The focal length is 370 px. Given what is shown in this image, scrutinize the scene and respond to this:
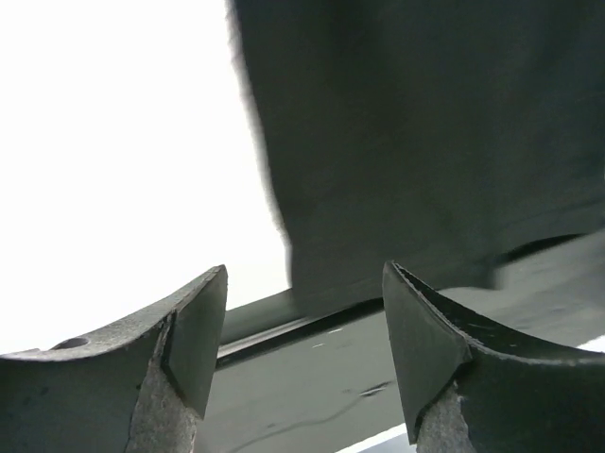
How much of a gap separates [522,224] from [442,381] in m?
0.20

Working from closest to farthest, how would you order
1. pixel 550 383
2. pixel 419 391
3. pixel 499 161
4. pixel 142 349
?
pixel 550 383
pixel 142 349
pixel 419 391
pixel 499 161

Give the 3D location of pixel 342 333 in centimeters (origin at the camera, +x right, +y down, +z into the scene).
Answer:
(2.3, 7.0, 24.6)

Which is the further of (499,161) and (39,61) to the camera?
(499,161)

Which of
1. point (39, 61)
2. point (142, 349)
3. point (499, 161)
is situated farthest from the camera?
point (499, 161)

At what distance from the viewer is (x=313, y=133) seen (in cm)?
18.8

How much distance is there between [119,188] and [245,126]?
0.07 meters

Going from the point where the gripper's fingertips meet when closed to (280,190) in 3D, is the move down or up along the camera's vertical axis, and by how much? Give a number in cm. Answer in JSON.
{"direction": "up", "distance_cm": 3.9}

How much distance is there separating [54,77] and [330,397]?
9.60 inches

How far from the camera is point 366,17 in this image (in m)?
0.17

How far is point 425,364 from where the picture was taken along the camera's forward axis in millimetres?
98

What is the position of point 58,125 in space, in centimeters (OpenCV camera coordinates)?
(-10.9, -4.5, 16.0)

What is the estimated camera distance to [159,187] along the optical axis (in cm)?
18.1

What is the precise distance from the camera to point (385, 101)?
0.19 meters

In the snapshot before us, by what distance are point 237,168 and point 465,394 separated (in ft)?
0.48

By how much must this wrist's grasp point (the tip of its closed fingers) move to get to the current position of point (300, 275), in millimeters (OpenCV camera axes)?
(-3, 9, 72)

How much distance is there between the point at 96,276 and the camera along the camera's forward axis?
0.19 meters

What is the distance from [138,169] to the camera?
175 mm

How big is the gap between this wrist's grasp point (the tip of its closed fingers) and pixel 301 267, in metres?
0.07

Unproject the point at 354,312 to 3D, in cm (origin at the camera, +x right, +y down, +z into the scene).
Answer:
(3.1, 5.6, 24.5)

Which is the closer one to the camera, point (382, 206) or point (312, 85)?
point (312, 85)

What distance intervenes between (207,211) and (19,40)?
10.2cm

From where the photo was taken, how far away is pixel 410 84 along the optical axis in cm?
18.9

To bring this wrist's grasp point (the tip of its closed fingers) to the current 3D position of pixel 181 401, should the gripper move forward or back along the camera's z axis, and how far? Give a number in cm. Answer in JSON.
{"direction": "back", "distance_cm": 5.2}

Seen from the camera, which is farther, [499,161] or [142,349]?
[499,161]

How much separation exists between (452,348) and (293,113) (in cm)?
13.6

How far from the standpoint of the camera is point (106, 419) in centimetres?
6.3
